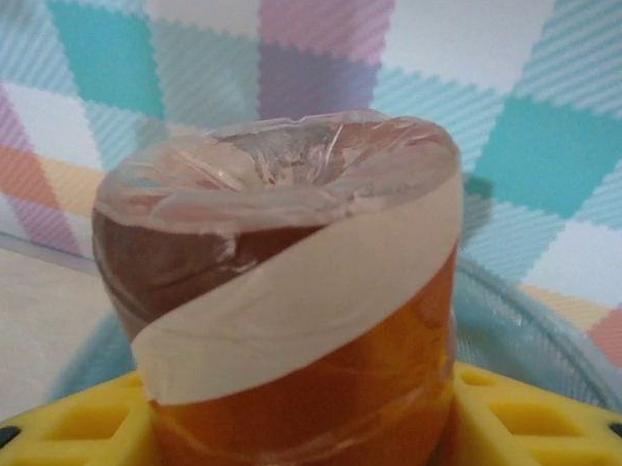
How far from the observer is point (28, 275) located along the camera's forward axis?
0.524 m

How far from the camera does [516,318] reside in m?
0.229

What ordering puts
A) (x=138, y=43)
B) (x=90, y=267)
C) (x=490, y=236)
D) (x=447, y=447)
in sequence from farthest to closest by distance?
1. (x=90, y=267)
2. (x=490, y=236)
3. (x=138, y=43)
4. (x=447, y=447)

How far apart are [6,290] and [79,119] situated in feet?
0.901

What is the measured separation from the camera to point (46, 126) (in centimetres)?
40.4

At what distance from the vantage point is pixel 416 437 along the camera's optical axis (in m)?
0.065

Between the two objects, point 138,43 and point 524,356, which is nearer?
point 524,356

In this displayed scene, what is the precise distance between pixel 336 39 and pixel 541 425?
0.849 ft

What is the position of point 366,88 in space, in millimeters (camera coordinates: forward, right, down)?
(289, 39, -103)

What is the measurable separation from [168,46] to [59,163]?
226mm

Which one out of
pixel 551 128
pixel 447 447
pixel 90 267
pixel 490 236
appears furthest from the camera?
pixel 90 267

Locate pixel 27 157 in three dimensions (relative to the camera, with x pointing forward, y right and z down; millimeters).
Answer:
(447, -321, -85)

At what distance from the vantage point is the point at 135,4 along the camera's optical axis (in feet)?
0.946

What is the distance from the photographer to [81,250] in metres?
0.559

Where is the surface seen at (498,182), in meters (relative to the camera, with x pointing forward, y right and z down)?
(0.315, 0.146, -0.039)

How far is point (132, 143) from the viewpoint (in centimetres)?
39.0

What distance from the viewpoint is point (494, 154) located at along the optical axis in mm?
300

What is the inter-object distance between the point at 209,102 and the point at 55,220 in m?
0.332

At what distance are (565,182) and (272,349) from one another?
1.041 feet

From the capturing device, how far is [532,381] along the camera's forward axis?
0.764 feet

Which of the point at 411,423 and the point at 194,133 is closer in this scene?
the point at 411,423

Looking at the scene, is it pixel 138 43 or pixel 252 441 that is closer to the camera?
pixel 252 441

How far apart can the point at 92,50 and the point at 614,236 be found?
44.7 cm
